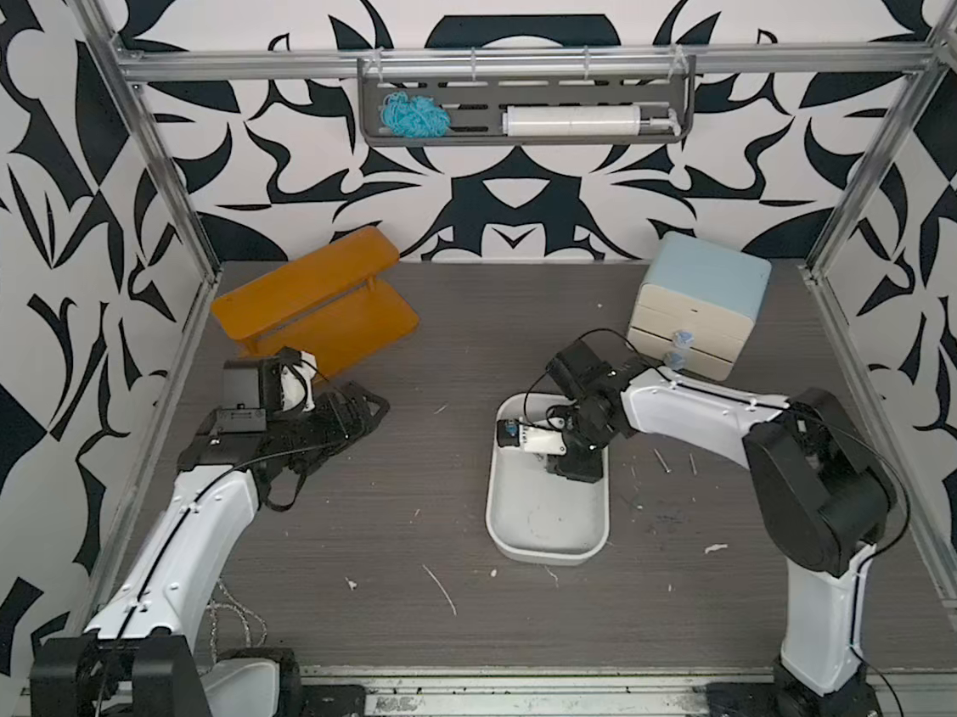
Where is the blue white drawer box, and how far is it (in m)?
(696, 307), 0.968 m
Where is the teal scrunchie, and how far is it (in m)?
(416, 116), 0.919 m
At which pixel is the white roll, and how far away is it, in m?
(519, 120), 0.916 m
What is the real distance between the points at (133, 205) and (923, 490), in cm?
130.3
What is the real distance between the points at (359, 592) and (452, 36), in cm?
78.5
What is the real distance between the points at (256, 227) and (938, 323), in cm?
112.8
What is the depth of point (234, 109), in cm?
101.7
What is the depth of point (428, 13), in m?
0.904
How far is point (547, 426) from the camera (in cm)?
84.8
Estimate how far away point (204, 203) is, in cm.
114.4
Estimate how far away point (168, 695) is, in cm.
39.7
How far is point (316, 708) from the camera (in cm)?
75.1
